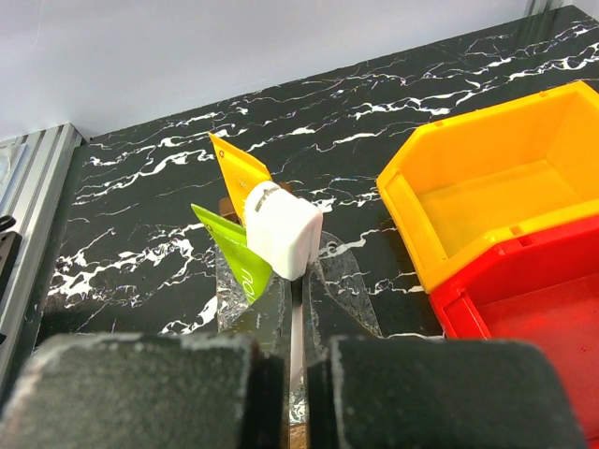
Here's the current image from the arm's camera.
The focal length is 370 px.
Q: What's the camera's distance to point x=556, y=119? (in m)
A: 0.313 m
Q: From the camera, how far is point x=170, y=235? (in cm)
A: 39.1 cm
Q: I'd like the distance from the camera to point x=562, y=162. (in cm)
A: 33.1 cm
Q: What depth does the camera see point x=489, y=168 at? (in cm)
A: 34.6 cm
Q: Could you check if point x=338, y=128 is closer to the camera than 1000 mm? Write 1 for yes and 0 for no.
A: 1
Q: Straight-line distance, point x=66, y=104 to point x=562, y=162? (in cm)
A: 63.4 cm
